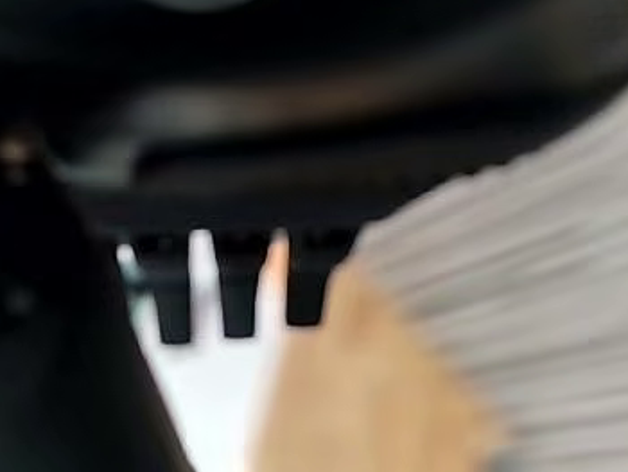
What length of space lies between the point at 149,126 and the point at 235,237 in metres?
0.065

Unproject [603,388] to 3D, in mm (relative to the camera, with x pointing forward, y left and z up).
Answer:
(752, -381, -206)

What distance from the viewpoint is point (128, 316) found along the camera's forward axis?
0.074m

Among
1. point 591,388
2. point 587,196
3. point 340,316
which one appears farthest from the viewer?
point 587,196

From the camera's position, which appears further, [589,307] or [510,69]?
[589,307]

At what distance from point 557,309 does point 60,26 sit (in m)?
0.941

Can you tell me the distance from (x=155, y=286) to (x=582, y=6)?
0.399 feet

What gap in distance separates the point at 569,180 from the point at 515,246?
0.154 metres

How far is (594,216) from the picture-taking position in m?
0.977

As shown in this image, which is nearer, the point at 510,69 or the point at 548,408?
the point at 510,69

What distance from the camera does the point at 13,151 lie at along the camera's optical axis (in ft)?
0.189

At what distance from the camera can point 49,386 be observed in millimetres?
59

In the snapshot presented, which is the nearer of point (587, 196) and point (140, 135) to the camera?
point (140, 135)

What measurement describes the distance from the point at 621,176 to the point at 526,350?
348 millimetres

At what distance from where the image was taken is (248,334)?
166 millimetres

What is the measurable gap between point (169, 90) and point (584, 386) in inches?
32.99

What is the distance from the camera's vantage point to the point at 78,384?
0.062 m

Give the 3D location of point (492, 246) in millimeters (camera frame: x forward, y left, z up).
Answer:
(1097, -336, -26)

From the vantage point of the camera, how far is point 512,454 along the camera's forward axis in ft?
2.508

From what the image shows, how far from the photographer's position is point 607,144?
1.083m

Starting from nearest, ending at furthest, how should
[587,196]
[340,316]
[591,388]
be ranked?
[340,316]
[591,388]
[587,196]

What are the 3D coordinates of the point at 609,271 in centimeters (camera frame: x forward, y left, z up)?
(88.0, -43.8, -6.0)

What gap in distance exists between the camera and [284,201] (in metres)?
0.070
